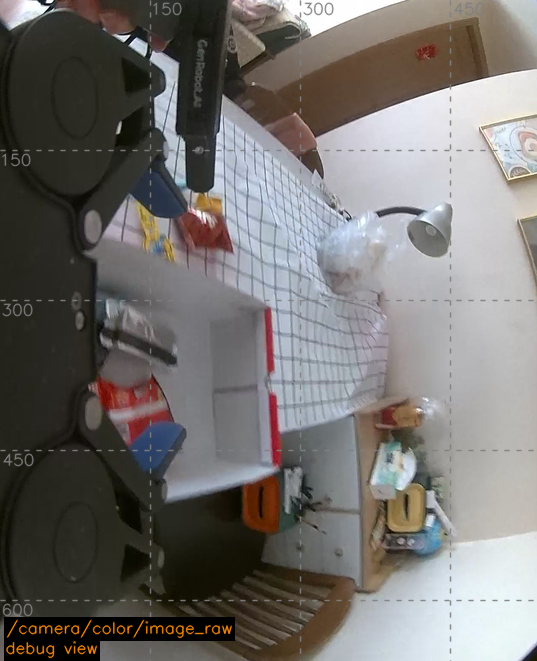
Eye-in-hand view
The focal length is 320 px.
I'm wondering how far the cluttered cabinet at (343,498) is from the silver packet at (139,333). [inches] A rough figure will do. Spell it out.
Thirty inches
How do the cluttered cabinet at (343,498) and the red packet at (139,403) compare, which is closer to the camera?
The red packet
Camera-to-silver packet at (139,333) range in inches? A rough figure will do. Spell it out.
Twelve inches
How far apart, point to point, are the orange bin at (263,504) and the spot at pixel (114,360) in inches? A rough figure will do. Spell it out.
Twenty-five inches
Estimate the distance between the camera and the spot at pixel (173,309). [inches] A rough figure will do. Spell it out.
Sixteen inches
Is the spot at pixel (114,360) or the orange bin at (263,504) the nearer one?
The spot at pixel (114,360)
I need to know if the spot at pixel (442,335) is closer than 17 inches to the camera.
No
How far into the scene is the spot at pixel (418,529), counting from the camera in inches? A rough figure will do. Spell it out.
Thirty-one inches
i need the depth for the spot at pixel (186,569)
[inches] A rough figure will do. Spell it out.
Twenty-five inches
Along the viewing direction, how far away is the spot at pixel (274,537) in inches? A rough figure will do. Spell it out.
Thirty-five inches
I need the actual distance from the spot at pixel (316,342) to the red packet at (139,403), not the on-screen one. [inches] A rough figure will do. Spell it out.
Twenty inches
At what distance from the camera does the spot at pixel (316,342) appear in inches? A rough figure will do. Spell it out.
Twenty-nine inches
